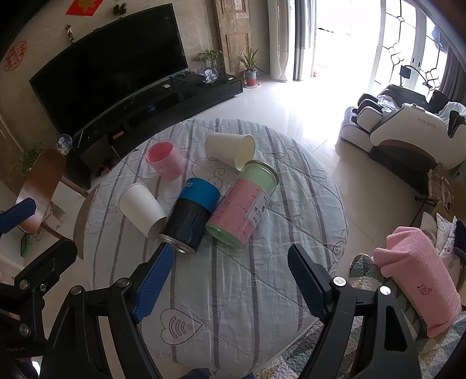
<question>What's the depth to the black TV stand at (183, 95)?
(1) 740 millimeters
(2) 6344 millimeters
(3) 3100 millimeters
(4) 1515 millimeters</question>
<answer>4</answer>
<question>Width of the pink cup at (172, 163) please.
(1) 57 millimeters
(2) 38 millimeters
(3) 26 millimeters</question>
<answer>1</answer>
<question>What's the straight distance from the black TV stand at (183, 95) over to the pink cup at (172, 163)?
(1) 4688 millimeters
(2) 1559 millimeters
(3) 2251 millimeters
(4) 3248 millimeters</question>
<answer>2</answer>
<question>Depth-wise, which is further back, the striped cloth at (229, 308) or the pink cup at (172, 163)?
(1) the striped cloth
(2) the pink cup</question>
<answer>2</answer>
<question>From where this photo was taken, how far away is the white paper cup at (138, 204)?
(1) 272 millimeters
(2) 59 millimeters
(3) 127 millimeters
(4) 28 millimeters</question>
<answer>1</answer>
